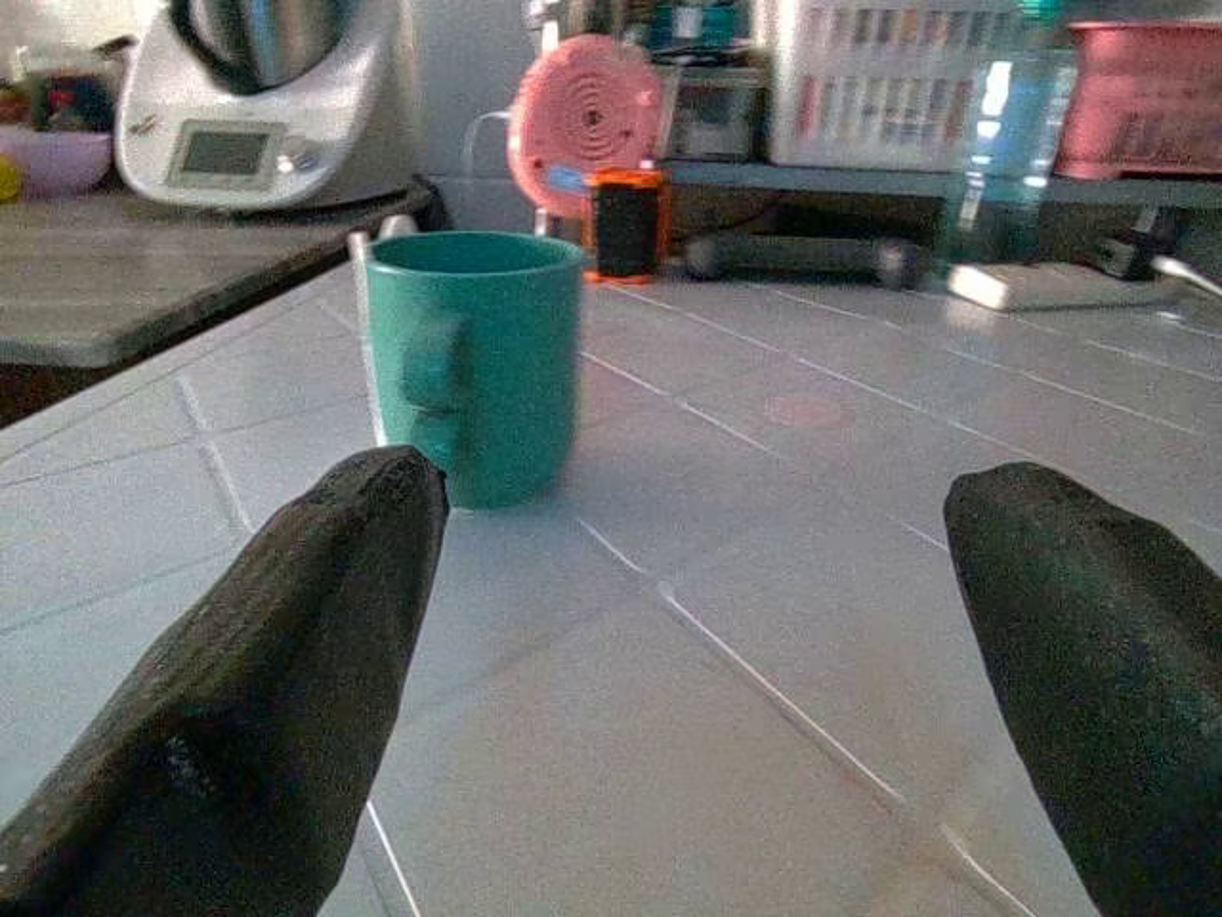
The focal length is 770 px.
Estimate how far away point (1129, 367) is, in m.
0.479
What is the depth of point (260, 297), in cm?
63.3
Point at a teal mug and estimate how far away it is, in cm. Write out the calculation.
Position in the image: (472, 310)
Endpoints: (373, 369), (575, 369)
Size in the image = 575 - 373 = 202 px
Real size: about 7.0 cm
Depth = focal length * real size / size in the image = 770 * 7.0 / 202 = 26.7 cm
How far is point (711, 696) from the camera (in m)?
0.211
